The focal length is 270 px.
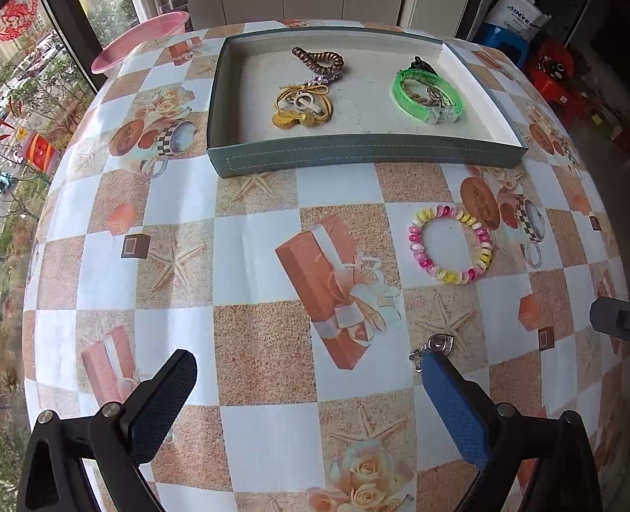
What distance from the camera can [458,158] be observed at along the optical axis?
8.12 inches

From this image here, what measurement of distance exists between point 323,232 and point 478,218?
0.13 m

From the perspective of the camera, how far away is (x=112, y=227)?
17.7cm

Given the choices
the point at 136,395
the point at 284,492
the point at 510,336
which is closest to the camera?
the point at 136,395

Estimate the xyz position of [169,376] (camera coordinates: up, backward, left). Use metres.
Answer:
(-0.042, -0.079, 0.051)

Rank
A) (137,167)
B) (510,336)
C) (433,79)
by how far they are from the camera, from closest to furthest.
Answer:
1. (510,336)
2. (137,167)
3. (433,79)

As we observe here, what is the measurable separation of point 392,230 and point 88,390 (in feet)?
0.86

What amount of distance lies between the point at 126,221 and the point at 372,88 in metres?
0.26

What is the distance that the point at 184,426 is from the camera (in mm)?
138

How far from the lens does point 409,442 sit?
139mm

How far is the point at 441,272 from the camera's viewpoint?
0.570 ft

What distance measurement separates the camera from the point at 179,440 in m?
0.13

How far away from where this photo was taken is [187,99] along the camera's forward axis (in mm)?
234

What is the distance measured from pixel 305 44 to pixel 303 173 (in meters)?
0.21

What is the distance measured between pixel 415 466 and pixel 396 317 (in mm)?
108

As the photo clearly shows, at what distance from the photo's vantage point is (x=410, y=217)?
19.3 centimetres

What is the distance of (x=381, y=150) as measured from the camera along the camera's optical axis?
193 millimetres

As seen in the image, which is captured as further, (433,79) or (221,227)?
(433,79)

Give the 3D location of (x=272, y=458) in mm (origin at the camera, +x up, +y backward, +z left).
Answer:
(-127, -134, 26)

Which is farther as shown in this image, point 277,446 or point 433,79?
point 433,79

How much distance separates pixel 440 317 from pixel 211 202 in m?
0.18

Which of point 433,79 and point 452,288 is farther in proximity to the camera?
point 433,79

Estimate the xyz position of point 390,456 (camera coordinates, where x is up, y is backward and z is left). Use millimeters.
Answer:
(-129, -136, -50)
